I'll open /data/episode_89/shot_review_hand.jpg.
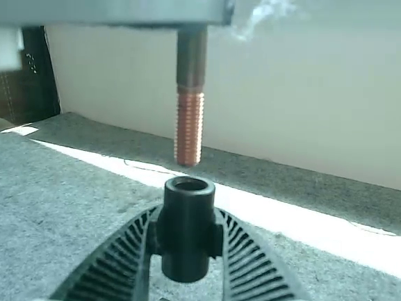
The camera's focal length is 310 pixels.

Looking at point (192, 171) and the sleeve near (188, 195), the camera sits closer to the sleeve near (188, 195).
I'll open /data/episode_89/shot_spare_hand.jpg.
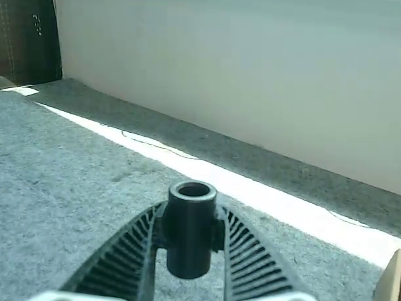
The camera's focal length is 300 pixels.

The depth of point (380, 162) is 0.424 metres.
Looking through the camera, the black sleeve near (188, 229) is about 0.110 metres away.
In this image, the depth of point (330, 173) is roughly 0.460 metres.
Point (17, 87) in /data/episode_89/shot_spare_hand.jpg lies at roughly 0.676 metres from the camera.
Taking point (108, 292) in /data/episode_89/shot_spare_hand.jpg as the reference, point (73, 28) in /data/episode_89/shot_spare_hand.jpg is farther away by 0.602 metres.
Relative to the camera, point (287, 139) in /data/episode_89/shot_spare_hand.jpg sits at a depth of 0.490 metres.
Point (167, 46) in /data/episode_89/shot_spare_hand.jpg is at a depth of 0.558 metres.
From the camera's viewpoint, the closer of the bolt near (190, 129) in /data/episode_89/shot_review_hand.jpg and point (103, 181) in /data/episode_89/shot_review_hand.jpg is the bolt near (190, 129) in /data/episode_89/shot_review_hand.jpg.
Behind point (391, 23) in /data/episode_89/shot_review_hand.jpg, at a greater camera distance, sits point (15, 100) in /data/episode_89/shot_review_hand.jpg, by 0.330 metres.
